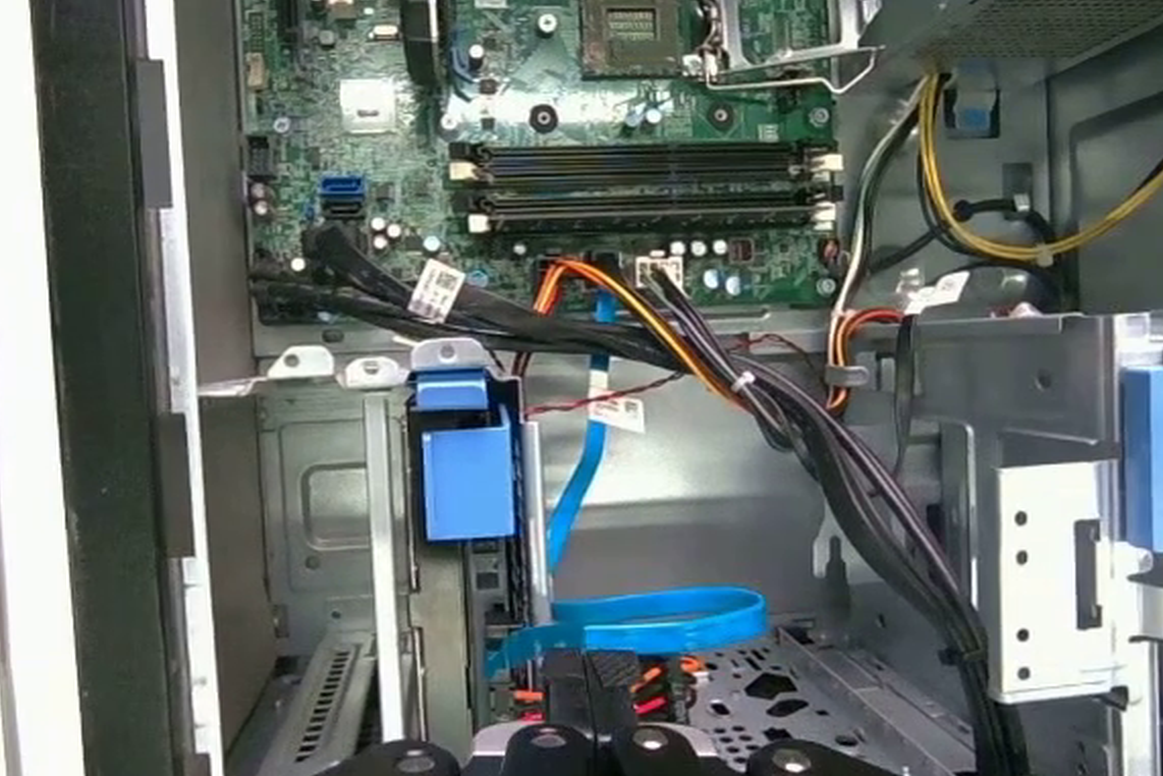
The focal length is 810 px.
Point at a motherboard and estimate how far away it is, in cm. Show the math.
Pixel: (493, 80)
Endpoints: (243, 92), (829, 92)
Size in the image = 829 - 243 = 586 px
True size ≈ 24.4 cm
Depth = focal length * true size / size in the image = 810 * 24.4 / 586 = 33.7 cm
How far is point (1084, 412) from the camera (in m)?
0.216
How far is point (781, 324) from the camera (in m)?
0.352
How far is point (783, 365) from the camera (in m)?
0.356
